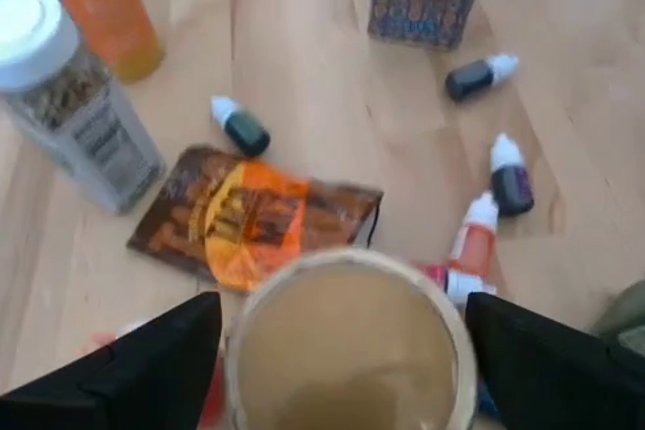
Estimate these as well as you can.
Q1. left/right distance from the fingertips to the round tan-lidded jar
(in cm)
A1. Around 0.2 cm left.

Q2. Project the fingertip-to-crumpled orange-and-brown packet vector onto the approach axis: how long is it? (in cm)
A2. Still 12.0 cm.

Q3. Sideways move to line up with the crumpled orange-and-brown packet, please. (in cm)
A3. My estimate is 3.9 cm left.

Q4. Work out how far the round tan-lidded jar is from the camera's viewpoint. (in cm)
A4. The round tan-lidded jar sits about 9.3 cm away.

